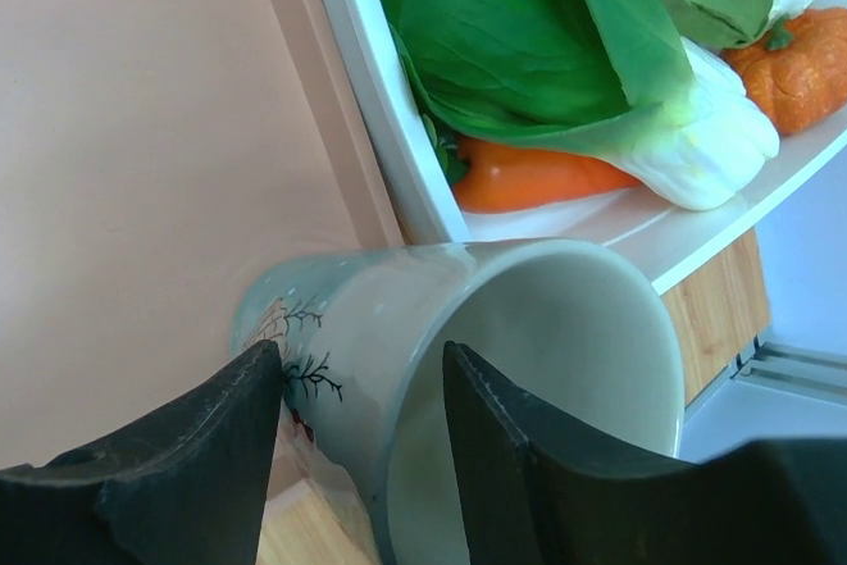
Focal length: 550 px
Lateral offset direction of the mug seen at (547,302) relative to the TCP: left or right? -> That's right.
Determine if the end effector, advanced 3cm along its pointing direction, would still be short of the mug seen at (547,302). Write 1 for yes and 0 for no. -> 0
